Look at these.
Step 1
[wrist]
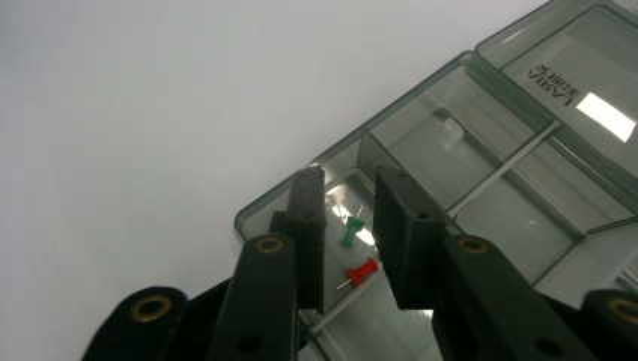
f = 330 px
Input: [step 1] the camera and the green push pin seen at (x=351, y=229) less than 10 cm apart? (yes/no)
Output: no
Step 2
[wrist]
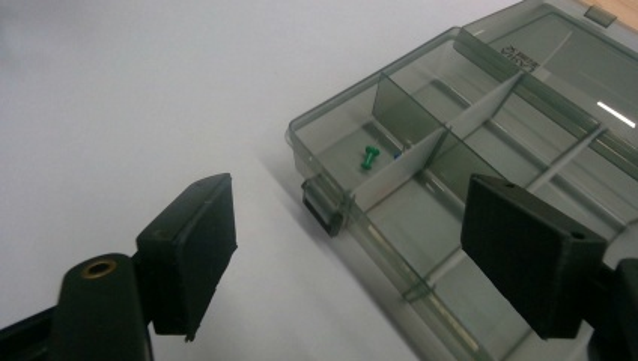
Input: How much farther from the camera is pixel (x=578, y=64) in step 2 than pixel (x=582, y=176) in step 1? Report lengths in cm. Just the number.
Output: 7.4
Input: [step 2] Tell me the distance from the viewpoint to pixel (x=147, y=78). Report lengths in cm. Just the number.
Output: 23.3
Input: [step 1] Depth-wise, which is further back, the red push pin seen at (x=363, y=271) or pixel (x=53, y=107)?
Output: pixel (x=53, y=107)
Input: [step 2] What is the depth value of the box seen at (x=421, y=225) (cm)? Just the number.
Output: 18.2
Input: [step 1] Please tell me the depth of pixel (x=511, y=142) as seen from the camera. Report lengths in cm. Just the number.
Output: 17.4
